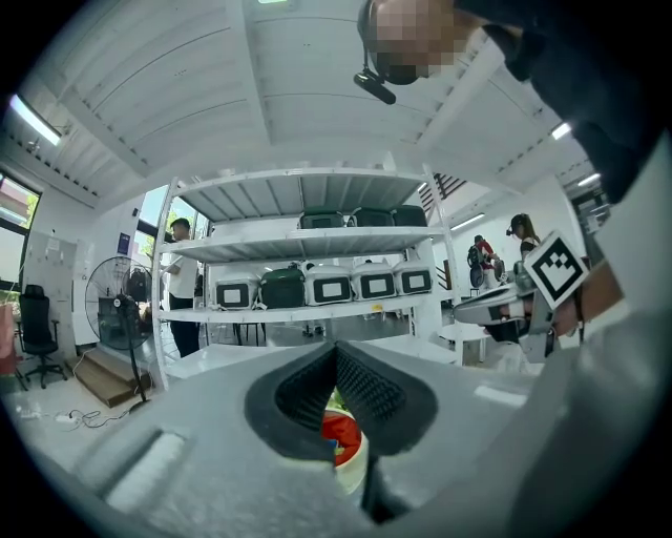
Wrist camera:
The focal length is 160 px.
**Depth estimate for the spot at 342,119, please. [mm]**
It's 1376 mm away.

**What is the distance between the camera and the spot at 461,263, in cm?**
It's roughly 426.9 cm from the lens.

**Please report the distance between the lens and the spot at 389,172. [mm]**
I'd estimate 961 mm.

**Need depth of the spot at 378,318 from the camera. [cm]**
Looks like 374.3 cm.

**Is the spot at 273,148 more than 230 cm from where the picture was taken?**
No

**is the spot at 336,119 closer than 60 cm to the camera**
No

